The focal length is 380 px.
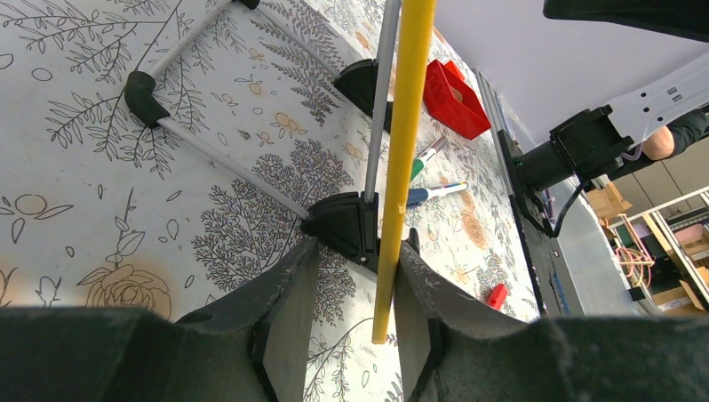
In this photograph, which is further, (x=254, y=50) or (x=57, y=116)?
(x=254, y=50)

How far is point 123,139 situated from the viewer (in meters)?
0.153

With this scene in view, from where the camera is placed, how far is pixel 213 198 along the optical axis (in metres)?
0.171

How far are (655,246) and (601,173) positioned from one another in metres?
4.075

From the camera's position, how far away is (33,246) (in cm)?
11.5

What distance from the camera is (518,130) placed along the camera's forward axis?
80.7cm

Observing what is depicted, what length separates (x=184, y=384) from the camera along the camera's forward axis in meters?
0.043

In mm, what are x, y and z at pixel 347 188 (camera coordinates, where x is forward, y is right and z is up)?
(252, -4, 8)

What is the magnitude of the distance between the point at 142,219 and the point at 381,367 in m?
0.132

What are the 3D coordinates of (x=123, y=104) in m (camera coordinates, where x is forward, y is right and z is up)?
(0.161, -0.098, 0.041)

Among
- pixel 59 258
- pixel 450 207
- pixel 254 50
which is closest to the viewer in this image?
pixel 59 258

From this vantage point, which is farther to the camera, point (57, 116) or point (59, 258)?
point (57, 116)

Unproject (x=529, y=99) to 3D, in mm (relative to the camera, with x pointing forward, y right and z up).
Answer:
(847, 391, 228)

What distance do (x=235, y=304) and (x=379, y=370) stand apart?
13.4 cm

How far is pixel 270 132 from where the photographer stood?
222mm

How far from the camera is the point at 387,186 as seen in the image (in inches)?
3.75

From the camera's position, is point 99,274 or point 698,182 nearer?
point 99,274

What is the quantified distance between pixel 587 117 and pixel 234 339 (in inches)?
22.26

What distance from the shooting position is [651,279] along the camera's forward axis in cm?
357.5

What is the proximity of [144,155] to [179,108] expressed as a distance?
0.035 m

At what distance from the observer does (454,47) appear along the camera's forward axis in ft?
2.542

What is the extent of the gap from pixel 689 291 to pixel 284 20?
427.5 cm

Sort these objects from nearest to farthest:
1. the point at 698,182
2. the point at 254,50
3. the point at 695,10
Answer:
the point at 695,10
the point at 254,50
the point at 698,182
